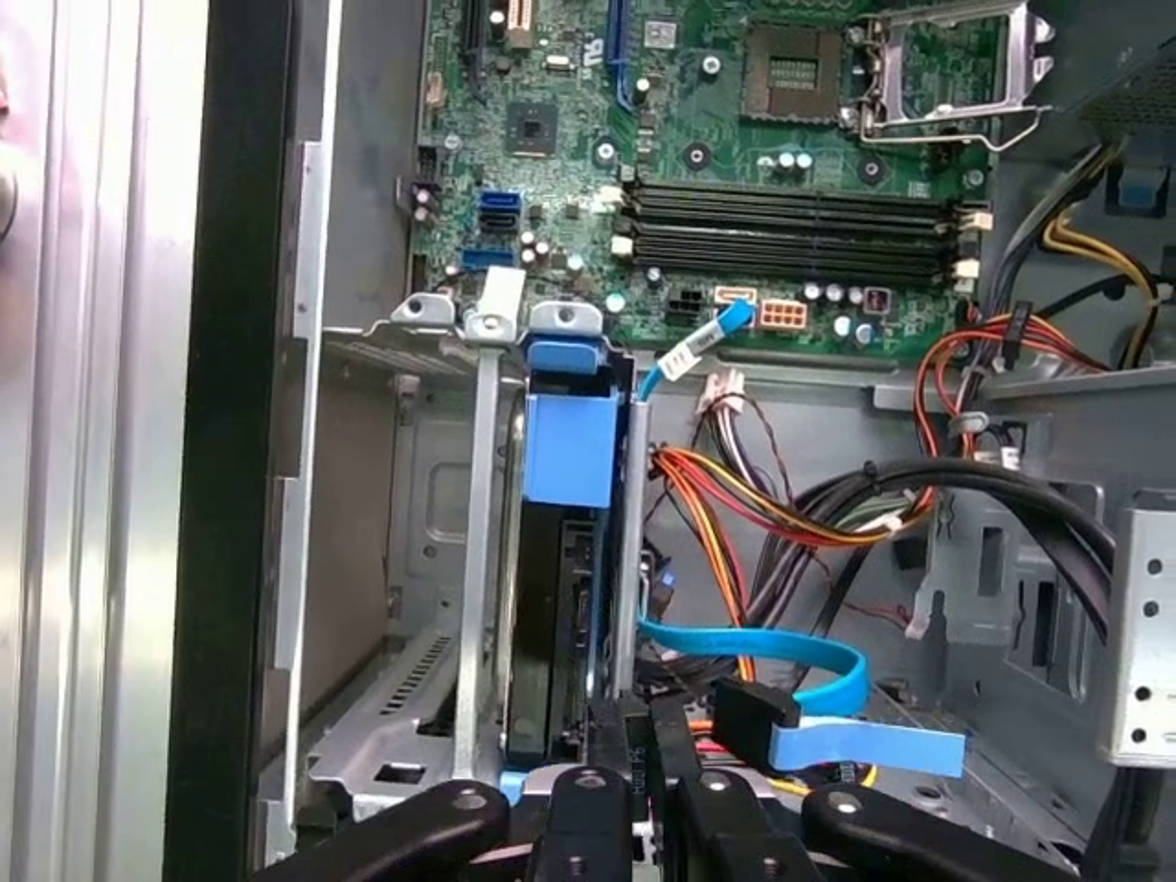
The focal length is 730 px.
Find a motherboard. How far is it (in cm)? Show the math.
Position in the image: (664, 157)
Opposite edges: (420, 168), (986, 183)
Size in pixels = √((986 − 420)² + (183 − 168)²) = 566 px
True size ≈ 24.5 cm
Distance = focal length × true size ÷ size in pixels = 730 × 24.5 ÷ 566 = 31.6 cm
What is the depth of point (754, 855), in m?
0.09
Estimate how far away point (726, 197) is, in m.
0.31
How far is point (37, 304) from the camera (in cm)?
34.0
